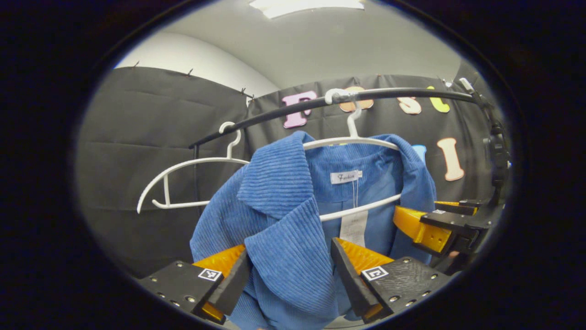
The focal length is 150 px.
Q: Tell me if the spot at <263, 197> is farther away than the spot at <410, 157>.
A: Nope.
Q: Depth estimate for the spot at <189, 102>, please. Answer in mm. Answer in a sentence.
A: The spot at <189, 102> appears at a camera distance of 828 mm.
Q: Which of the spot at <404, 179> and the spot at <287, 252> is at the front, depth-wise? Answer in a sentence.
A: The nearer to the camera, of the spot at <404, 179> and the spot at <287, 252>, is the spot at <287, 252>.
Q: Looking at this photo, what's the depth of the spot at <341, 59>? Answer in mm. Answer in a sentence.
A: The spot at <341, 59> is at a depth of 1707 mm.
